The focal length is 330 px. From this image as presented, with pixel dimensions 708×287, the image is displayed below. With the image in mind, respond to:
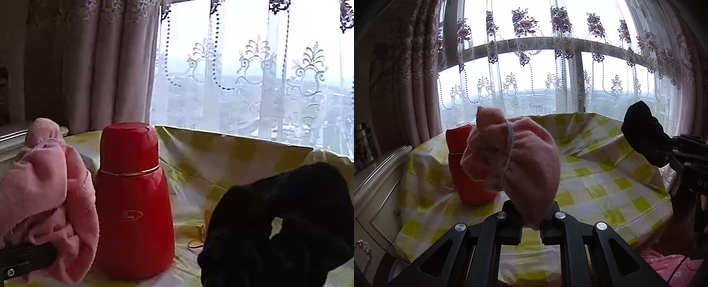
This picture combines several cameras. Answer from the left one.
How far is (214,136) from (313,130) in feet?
0.763

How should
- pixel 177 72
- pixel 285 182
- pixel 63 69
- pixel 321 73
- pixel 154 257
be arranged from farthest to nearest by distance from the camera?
pixel 177 72, pixel 63 69, pixel 321 73, pixel 154 257, pixel 285 182

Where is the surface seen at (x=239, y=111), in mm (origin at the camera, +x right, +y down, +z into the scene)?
(150, -79, 776)

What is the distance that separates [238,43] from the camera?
745 millimetres

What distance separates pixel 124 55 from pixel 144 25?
79 millimetres

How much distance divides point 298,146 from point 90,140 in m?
0.447

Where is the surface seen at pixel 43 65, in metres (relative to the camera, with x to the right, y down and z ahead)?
(-0.402, -0.241, 0.892)

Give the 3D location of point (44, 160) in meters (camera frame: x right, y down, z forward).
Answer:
(-0.082, 0.008, 0.190)

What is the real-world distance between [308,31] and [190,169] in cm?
41.3

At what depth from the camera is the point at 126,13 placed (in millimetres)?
685

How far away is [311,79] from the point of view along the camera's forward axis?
0.673 meters

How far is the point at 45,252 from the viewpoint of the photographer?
18.9 centimetres

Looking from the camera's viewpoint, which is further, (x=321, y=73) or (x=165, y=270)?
(x=321, y=73)

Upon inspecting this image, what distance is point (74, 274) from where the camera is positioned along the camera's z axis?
201 millimetres

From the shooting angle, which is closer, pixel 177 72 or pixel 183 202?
pixel 183 202

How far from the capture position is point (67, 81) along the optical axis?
0.702 meters

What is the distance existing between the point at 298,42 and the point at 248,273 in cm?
68.7

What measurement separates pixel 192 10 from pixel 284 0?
261 millimetres

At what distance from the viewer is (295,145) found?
2.152ft

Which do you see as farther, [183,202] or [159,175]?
[183,202]

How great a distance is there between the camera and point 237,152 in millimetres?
720

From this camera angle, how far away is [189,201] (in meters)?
0.679

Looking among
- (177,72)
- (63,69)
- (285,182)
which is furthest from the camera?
(177,72)
